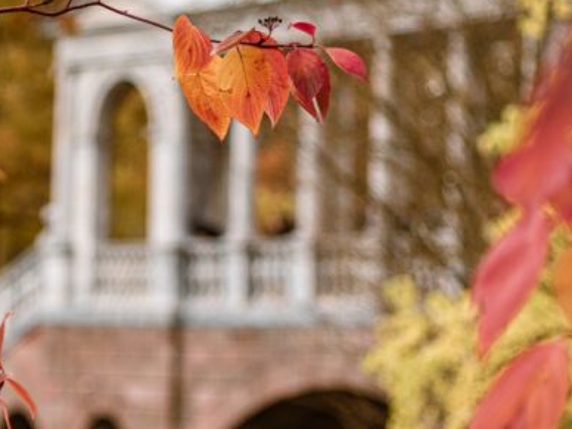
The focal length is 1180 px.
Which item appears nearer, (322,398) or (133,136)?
(322,398)

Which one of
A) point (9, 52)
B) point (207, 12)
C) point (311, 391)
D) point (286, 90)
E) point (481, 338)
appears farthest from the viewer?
point (9, 52)

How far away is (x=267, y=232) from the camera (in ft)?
68.1

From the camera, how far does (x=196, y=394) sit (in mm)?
14130

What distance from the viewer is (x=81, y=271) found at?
15395 mm

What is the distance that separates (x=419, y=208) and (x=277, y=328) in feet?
16.8

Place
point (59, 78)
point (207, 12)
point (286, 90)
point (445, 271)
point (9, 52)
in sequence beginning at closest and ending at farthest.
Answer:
1. point (286, 90)
2. point (445, 271)
3. point (207, 12)
4. point (59, 78)
5. point (9, 52)

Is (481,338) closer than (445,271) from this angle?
Yes

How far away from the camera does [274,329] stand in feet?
45.1

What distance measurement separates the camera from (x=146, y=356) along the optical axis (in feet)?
47.4

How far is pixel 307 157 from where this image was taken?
37.7 ft

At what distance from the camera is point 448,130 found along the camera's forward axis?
862cm

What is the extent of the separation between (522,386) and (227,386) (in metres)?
13.4

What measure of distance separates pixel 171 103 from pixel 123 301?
259 cm

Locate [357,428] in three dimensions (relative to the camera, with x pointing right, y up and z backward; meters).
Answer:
(0.56, -1.68, -9.25)

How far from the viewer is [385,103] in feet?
28.3

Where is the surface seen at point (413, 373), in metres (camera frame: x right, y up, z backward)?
(0.77, -0.96, -7.16)

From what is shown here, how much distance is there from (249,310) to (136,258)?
1950 millimetres

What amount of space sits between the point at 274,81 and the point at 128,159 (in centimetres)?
2153

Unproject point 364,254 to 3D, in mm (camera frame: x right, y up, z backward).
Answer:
(748, -384, -11378)

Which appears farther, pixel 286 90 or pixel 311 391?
pixel 311 391

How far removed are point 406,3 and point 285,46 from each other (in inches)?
345

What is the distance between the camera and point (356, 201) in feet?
35.3
